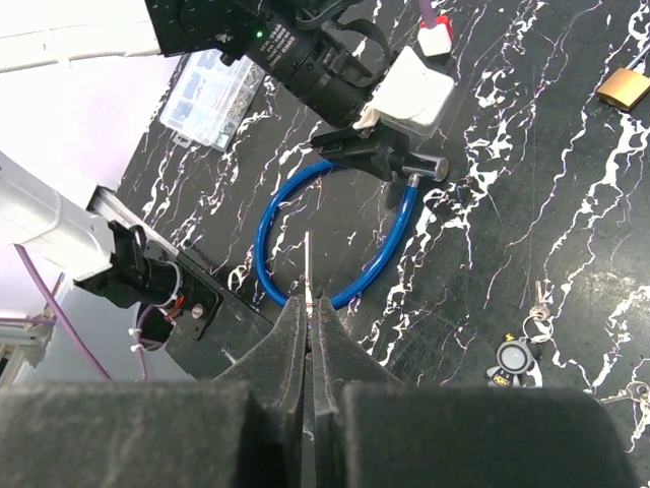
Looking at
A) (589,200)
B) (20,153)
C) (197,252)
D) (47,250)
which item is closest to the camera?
(589,200)

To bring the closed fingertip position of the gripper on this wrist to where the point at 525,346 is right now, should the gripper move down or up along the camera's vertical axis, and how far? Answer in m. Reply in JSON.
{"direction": "down", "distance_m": 0.061}

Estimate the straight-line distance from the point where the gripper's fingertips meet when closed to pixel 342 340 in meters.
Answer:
0.05

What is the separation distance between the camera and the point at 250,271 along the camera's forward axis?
0.56 metres

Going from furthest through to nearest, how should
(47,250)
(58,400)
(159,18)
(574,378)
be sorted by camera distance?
(47,250), (574,378), (159,18), (58,400)

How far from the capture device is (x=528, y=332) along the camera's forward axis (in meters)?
0.37

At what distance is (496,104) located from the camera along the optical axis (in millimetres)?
437

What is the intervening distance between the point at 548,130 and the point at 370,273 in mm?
212

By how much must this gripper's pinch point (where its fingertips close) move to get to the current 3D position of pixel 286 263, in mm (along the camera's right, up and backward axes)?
(-41, -3, -381)

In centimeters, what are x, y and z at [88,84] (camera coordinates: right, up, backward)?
(-39.6, 26.7, -72.7)

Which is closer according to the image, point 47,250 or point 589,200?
point 589,200

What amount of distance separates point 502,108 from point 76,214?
446 mm

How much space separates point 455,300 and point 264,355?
345mm

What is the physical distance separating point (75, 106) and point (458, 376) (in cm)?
72.2

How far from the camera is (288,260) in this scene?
0.53 metres

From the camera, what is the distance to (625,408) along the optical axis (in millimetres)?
323

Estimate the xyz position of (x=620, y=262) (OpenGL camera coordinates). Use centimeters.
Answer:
(23.1, -1.5, -34.7)

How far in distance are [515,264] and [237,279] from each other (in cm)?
33.5

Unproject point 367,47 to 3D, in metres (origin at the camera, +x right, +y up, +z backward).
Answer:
(0.052, 0.243, -0.546)

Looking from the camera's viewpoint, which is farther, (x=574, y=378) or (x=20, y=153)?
(x=20, y=153)

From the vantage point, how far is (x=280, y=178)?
1.873 ft

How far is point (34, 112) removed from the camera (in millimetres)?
690

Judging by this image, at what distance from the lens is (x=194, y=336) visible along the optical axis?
22.82 inches

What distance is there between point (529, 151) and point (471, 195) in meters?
0.06

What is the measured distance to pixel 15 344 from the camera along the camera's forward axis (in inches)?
30.80

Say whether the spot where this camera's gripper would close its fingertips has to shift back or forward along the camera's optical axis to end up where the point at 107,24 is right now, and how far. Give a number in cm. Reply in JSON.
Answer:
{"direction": "forward", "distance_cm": 12.6}

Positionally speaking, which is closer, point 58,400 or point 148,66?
point 58,400
